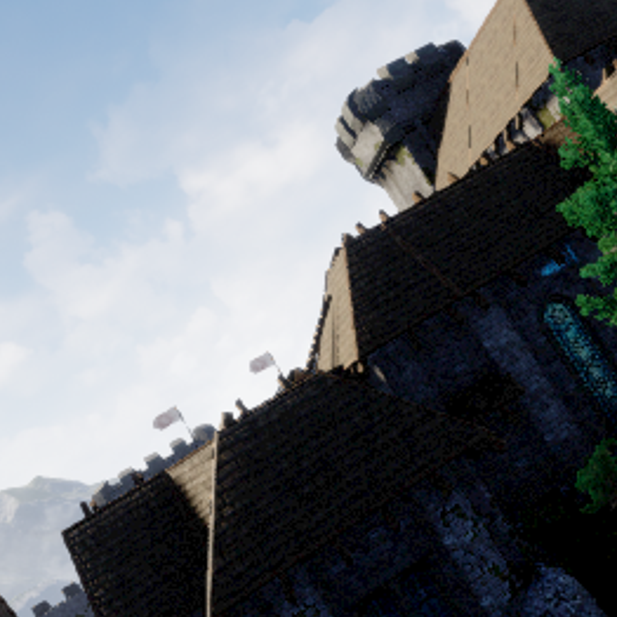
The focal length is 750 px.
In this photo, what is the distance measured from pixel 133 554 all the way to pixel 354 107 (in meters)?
34.4

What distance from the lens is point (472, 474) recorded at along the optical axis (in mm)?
16803

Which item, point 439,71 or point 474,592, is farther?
point 439,71

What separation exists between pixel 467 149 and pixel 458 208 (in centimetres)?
1800

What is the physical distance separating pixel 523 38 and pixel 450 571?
25.1 m

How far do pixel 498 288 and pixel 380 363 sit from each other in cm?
417

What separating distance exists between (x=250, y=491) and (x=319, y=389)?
2999 millimetres

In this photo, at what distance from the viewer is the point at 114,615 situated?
700 inches

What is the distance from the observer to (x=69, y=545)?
754 inches

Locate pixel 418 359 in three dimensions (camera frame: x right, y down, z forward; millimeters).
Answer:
(2949, 1397, 20402)

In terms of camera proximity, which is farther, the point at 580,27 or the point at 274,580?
the point at 580,27

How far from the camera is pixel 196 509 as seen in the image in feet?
62.6

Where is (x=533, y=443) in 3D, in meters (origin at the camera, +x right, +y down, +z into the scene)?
(6.07, 3.69, 20.32)

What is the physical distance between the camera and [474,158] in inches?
1514

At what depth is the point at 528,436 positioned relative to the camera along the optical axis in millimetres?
20352

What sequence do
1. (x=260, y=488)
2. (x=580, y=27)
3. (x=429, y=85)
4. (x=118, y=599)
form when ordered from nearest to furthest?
(x=260, y=488)
(x=118, y=599)
(x=580, y=27)
(x=429, y=85)

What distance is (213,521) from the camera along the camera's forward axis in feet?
53.1

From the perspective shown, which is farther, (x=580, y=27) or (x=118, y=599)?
(x=580, y=27)

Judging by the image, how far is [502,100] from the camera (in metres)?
35.1

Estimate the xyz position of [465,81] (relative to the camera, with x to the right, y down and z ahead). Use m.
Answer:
(8.31, -12.06, 40.59)

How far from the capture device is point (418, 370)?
20.1 meters

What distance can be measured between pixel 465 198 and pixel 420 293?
4003 millimetres

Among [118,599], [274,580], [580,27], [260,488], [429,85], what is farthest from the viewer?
[429,85]
